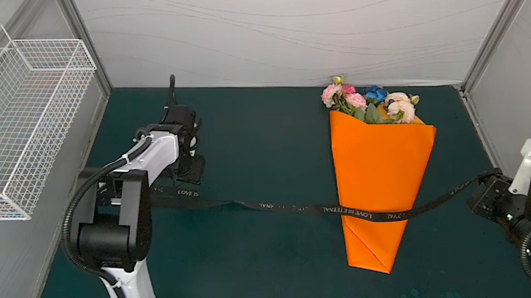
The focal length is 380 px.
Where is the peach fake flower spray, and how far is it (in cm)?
(399, 108), 112.2 cm
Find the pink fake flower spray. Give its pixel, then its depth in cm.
(330, 95), 116.9 cm
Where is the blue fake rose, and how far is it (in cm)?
(379, 94), 117.0 cm
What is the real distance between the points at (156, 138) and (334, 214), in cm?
48.7
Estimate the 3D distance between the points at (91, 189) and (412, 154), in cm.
83.5
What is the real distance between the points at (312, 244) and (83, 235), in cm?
54.7
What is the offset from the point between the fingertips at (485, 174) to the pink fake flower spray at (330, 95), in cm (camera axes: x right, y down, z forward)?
-19.6, -17.7, 50.4
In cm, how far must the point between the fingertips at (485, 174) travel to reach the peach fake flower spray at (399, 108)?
47.7
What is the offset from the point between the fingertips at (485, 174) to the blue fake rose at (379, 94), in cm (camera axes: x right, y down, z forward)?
-4.6, -18.1, 50.5
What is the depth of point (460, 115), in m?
1.196
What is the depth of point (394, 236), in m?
0.901
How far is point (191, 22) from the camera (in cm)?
107.5
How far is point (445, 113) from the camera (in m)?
1.221
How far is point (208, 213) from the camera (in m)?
0.991
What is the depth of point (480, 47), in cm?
116.3
